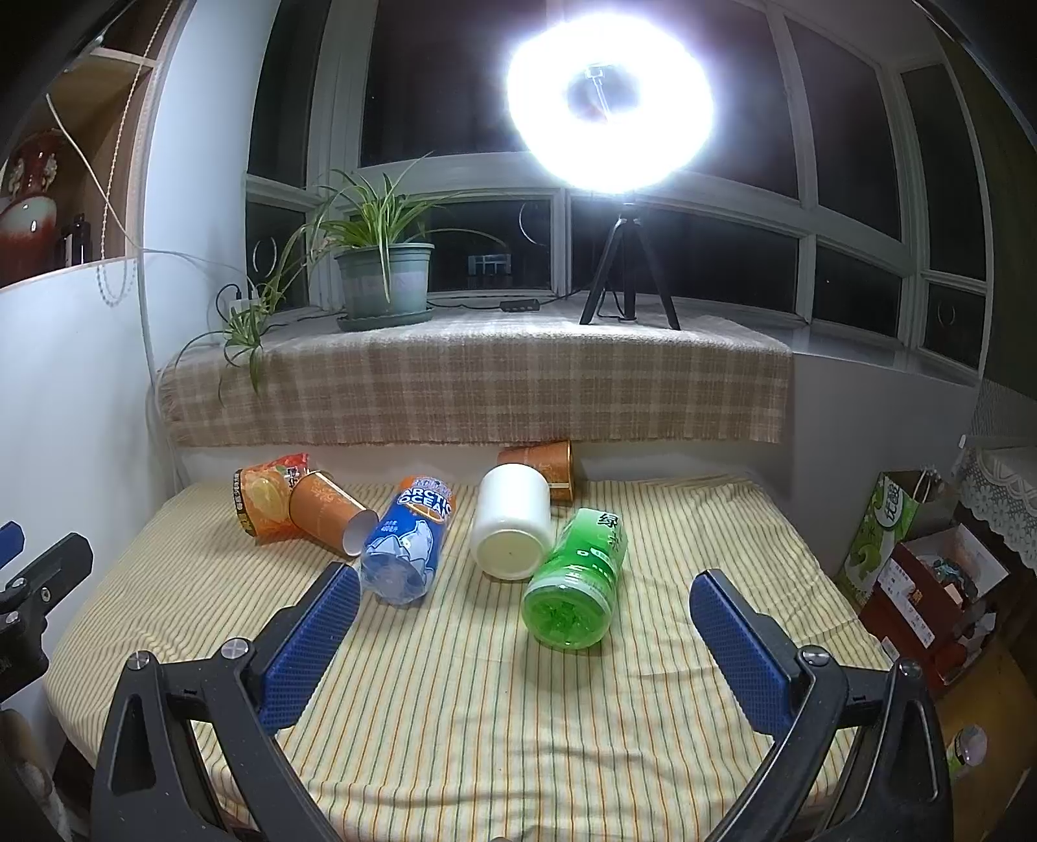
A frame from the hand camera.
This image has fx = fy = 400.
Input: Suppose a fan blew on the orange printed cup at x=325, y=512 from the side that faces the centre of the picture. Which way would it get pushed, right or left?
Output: Left
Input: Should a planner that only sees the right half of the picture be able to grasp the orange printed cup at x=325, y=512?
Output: No
